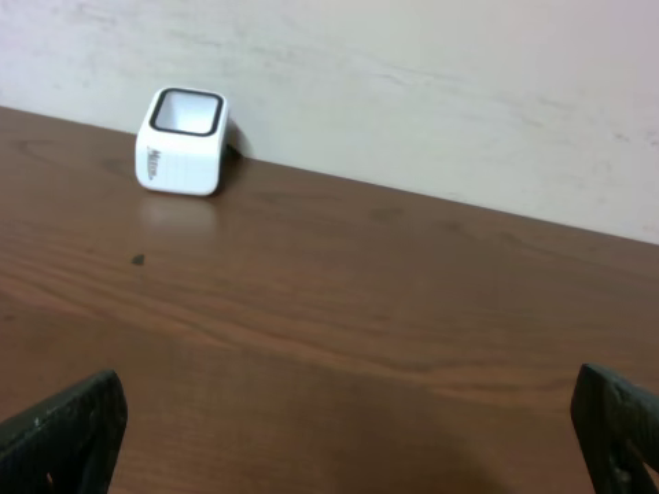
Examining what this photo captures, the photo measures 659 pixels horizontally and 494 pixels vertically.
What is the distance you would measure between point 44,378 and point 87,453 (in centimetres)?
23.5

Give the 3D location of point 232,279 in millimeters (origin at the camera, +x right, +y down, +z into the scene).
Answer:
(-82, 27, 383)

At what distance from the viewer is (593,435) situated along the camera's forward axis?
0.287 ft

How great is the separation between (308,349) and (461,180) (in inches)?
13.97

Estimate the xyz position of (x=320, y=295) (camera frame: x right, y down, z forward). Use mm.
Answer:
(-7, 41, 382)

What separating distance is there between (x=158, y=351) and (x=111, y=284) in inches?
3.41

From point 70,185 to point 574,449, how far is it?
514 millimetres

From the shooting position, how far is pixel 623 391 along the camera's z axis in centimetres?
8.0

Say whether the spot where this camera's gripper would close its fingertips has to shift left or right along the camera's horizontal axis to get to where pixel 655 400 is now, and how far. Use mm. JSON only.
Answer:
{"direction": "right", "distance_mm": 54}

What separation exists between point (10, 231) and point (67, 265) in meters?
0.077

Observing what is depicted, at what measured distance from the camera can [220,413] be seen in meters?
0.272

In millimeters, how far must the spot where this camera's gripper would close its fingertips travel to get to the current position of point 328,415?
200

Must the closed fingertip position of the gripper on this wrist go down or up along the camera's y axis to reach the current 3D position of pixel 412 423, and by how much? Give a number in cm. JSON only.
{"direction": "down", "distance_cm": 7.9}

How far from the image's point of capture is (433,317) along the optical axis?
1.240 feet

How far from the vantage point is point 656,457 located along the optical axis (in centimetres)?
7.1

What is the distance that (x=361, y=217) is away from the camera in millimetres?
513

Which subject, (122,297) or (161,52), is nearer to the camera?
(122,297)

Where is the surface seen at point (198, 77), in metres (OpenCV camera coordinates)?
(-0.165, -0.214, 0.565)

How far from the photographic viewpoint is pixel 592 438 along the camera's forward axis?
88 millimetres

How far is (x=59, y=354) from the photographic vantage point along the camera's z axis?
0.292 metres

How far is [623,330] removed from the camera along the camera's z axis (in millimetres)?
403

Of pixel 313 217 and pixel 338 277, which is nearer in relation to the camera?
pixel 338 277

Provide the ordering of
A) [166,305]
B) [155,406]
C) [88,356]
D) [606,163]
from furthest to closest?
1. [606,163]
2. [166,305]
3. [88,356]
4. [155,406]

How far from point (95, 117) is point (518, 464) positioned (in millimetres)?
641

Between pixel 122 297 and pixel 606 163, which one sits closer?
pixel 122 297

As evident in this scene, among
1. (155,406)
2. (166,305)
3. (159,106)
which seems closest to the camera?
(155,406)

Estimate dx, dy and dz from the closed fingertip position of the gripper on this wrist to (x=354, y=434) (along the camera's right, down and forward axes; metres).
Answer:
(0.013, 0.080, 0.177)
